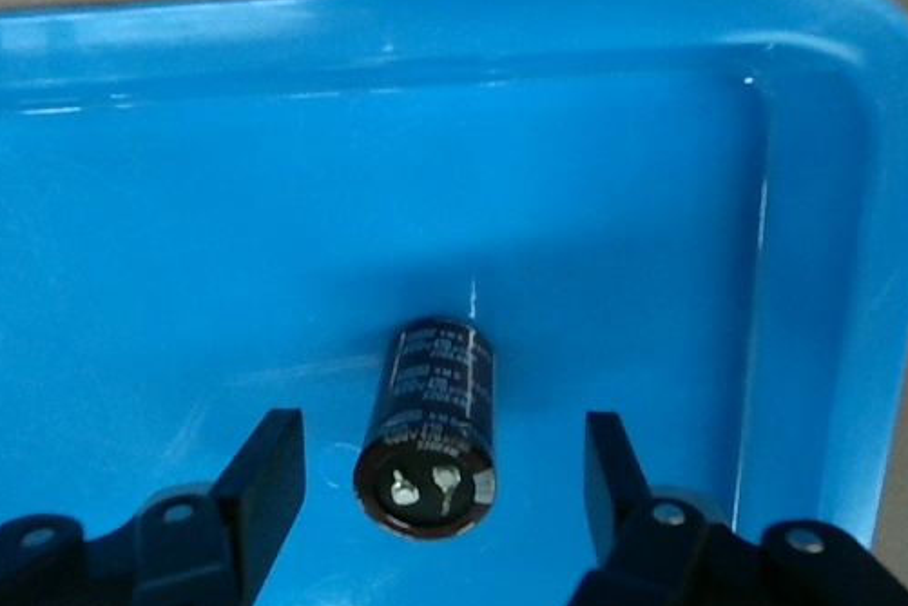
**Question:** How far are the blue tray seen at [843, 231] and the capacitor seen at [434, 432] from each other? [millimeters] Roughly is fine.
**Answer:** approximately 96 mm

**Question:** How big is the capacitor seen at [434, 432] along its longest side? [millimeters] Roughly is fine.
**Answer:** approximately 53 mm

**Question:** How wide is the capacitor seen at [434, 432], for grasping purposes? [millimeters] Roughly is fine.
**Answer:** approximately 26 mm

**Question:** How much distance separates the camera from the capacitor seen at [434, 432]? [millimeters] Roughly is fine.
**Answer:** approximately 138 mm

